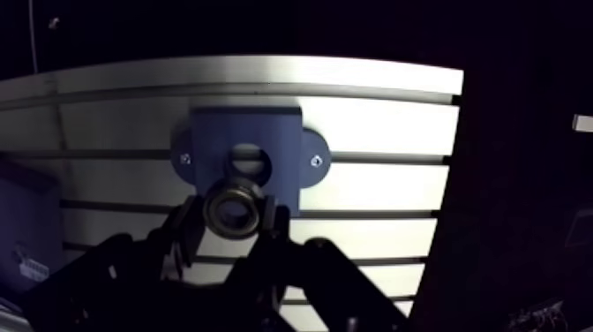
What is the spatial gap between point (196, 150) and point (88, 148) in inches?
4.27

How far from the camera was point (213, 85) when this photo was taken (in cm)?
23.5

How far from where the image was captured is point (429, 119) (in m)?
0.241

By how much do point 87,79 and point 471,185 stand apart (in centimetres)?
137.6

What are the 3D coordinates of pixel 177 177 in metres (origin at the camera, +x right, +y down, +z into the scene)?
(-0.091, 0.002, 0.258)

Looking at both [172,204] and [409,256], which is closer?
[172,204]

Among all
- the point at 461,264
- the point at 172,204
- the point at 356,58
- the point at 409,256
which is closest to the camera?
the point at 356,58

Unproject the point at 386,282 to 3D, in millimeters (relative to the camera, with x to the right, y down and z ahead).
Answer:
(89, 103, 305)

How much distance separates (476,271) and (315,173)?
155.9 cm

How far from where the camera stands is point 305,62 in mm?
225

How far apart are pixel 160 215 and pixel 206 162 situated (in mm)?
83

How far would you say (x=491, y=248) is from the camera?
4.566 feet

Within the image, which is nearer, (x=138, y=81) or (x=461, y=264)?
(x=138, y=81)

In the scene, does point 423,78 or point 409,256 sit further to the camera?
point 409,256

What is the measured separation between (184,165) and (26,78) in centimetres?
17.4

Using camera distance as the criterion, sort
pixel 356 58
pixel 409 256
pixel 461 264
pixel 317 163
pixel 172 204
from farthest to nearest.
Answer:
1. pixel 461 264
2. pixel 409 256
3. pixel 172 204
4. pixel 317 163
5. pixel 356 58

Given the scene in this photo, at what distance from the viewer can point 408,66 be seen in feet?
0.740

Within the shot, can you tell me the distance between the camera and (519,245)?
1401 millimetres

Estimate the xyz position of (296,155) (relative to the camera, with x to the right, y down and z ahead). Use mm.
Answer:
(2, -13, 227)

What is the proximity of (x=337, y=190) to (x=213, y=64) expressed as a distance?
0.133 meters

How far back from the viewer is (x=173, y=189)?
0.263m

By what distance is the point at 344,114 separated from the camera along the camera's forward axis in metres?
0.241

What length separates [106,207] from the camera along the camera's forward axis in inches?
10.81
